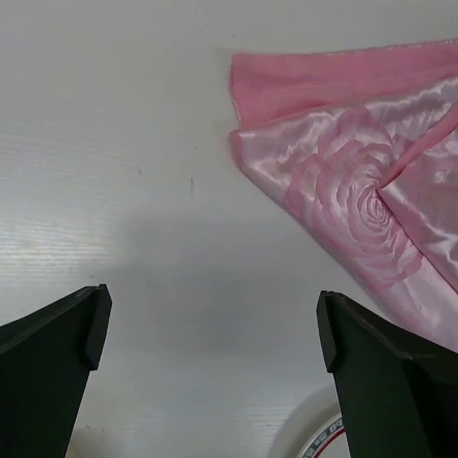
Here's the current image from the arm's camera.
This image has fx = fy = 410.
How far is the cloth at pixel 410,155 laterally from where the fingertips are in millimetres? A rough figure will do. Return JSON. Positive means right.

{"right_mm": 183}

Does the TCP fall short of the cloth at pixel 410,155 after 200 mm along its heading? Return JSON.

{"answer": true}

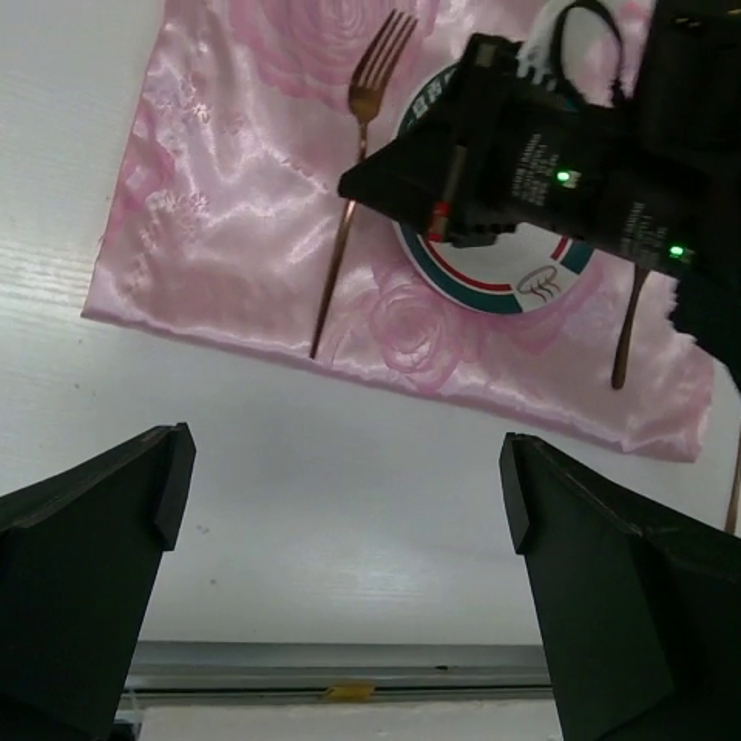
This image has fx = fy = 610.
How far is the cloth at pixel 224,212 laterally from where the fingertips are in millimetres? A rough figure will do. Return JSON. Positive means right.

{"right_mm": -95}

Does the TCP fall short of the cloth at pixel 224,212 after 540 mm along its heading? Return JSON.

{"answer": false}

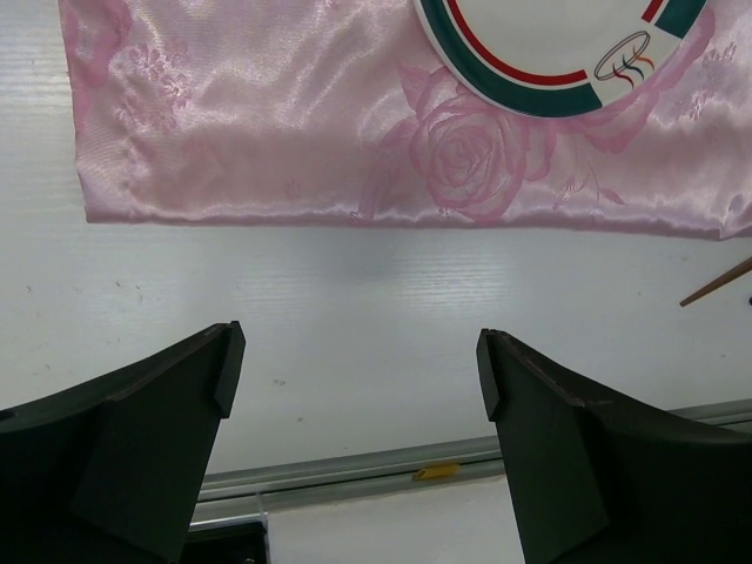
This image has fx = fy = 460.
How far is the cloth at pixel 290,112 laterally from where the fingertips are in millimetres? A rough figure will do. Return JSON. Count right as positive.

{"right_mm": -46}

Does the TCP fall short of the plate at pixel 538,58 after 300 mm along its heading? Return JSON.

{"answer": false}

